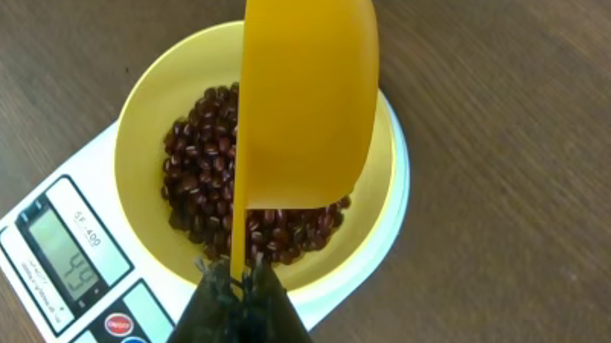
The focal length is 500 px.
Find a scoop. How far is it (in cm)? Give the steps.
Pixel: (310, 60)
Edge pixels: (239, 116), (373, 125)
Size in the image = √((373 − 239)² + (125 − 116)²) = 134 px
Physical size ≈ 2.9 cm
Depth = focal length × physical size ÷ size in the image = 500 × 2.9 ÷ 134 = 10.8 cm
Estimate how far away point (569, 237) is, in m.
0.265
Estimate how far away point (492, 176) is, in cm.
27.9
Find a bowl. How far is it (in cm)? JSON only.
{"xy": [198, 66], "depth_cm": 24.0}
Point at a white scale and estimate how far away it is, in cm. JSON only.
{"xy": [104, 299], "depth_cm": 25.8}
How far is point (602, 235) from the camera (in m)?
0.263
